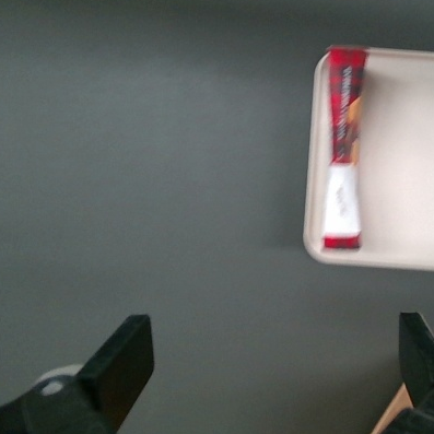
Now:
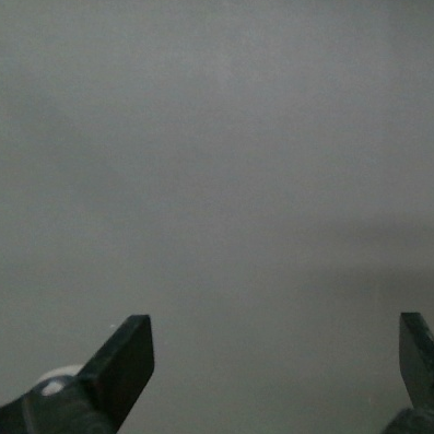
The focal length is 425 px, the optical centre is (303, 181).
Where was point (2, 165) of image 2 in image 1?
out of view
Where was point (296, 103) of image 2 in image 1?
[73, 177]
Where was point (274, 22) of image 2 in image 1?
[54, 96]
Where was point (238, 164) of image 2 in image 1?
[12, 235]
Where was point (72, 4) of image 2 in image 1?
out of view
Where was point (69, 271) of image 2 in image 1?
out of view
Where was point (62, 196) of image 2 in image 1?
out of view
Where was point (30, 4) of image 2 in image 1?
out of view
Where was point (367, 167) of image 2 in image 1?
[143, 247]
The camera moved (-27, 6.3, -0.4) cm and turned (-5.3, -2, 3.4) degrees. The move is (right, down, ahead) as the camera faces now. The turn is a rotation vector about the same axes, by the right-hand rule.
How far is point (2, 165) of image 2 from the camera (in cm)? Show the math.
Same point in image 1: out of view, so can't triangulate
Depth by eye ≈ 59.0 cm
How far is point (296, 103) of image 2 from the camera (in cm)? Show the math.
Same point in image 1: (73, 177)
Lens distortion: small
With the camera's turn undone = (73, 177) rotated by (5.3, 2, -3.4) degrees = (90, 151)
Shift in x = 90 - 296 = -206 px
Pixels from centre = 90 - 303 = -213 px
Depth = (focal length · move right - pixels from centre · move ahead) / shift = (425 · (-27) - (-213) · (-0.4)) / (-206) = (-11475 - 85.2) / (-206) = -11560.2 / (-206) = 56.1 cm
